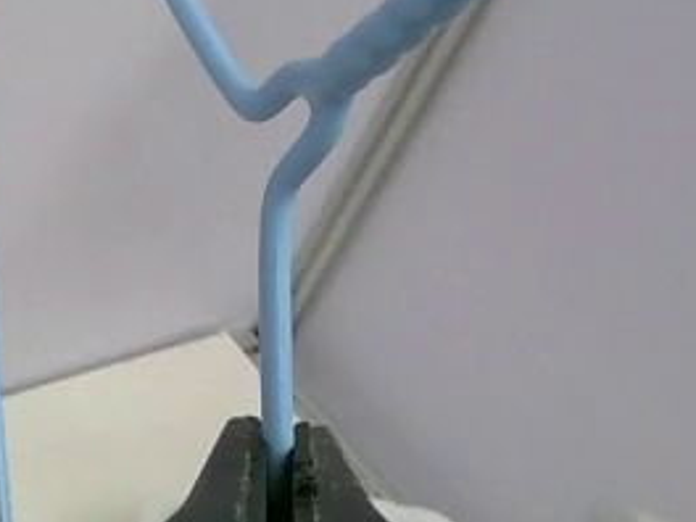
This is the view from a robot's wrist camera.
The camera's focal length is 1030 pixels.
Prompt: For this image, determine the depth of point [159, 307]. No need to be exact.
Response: Somewhere near 35 inches.

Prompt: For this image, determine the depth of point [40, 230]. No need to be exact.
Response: Roughly 28 inches.

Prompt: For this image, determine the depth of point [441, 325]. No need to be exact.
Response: 37 inches.

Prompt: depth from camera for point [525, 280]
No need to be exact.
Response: Its depth is about 34 inches.

